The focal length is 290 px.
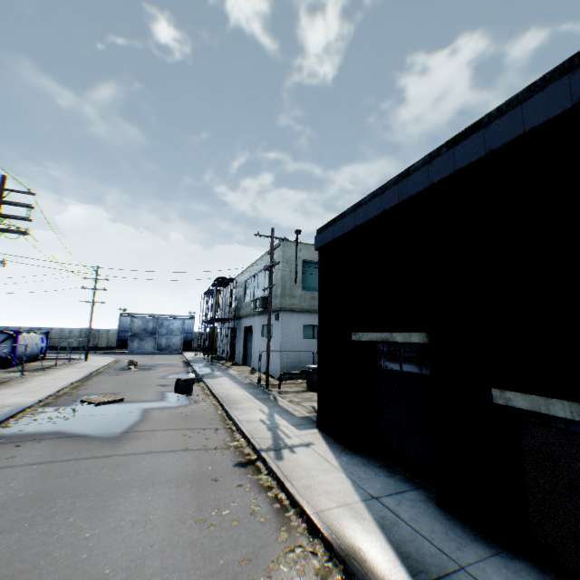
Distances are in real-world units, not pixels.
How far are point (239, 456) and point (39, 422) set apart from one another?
805 cm

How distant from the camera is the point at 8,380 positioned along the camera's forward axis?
16.9 m

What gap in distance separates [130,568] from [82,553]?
0.90 metres

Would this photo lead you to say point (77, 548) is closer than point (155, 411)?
Yes

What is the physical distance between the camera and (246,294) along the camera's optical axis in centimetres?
3025

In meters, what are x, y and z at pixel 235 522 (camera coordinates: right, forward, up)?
(-0.98, 5.19, -4.16)

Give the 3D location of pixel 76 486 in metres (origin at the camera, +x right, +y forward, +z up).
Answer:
(-4.63, 6.30, -4.26)

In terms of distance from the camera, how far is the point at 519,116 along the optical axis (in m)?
3.45

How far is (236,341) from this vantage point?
32.4 m

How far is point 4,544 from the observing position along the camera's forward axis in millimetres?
4551

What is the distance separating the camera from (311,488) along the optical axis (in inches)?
239

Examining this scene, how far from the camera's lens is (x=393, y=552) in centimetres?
431

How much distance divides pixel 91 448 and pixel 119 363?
24898 mm

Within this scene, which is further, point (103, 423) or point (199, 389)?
point (199, 389)

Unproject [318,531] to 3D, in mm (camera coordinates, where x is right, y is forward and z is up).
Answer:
(475, 4824, -4018)

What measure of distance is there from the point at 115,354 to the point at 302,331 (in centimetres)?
3336

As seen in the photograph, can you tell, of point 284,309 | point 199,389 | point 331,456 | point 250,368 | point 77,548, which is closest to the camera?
point 77,548

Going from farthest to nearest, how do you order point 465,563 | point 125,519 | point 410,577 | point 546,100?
point 125,519, point 465,563, point 410,577, point 546,100

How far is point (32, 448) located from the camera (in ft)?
27.0

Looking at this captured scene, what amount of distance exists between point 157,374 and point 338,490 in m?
20.7

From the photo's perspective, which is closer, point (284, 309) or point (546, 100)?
point (546, 100)

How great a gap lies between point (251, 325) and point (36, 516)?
74.7ft

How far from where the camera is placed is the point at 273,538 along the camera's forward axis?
4824 mm
